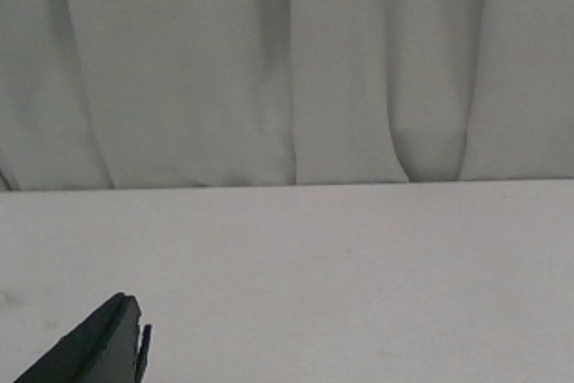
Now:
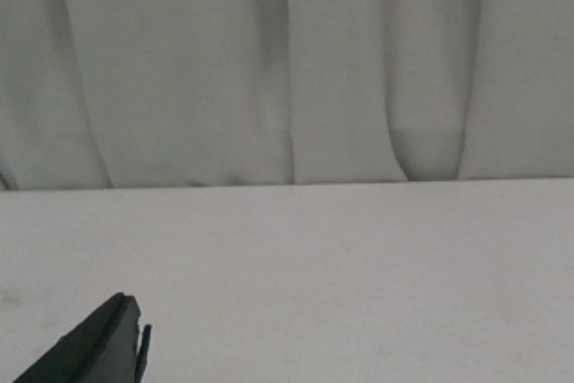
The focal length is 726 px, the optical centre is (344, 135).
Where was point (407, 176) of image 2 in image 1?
[409, 177]
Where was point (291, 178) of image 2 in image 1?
[293, 179]
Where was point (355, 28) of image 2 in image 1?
[357, 28]
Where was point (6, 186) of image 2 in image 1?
[7, 186]
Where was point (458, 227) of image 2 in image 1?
[460, 228]
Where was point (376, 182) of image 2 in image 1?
[379, 183]
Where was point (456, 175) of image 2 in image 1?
[458, 176]
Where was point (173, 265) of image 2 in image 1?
[174, 266]
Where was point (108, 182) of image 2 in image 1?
[109, 183]
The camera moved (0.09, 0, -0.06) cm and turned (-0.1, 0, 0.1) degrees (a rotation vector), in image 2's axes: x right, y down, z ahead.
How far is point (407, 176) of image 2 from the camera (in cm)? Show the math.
In image 1: (409, 177)
Lens distortion: small
Corrected for the turn = (409, 177) rotated by (0.1, 0, -0.1) degrees = (409, 176)
Parallax in x = 409 - 407 = 2 px, too small to triangulate
Depth ≈ 58.5 cm
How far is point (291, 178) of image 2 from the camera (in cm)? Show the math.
In image 1: (293, 179)
Lens distortion: small
Corrected for the turn = (293, 179) rotated by (0.1, 0, -0.1) degrees = (293, 178)
Parallax in x = 293 - 291 = 2 px, too small to triangulate
Depth ≈ 58.5 cm
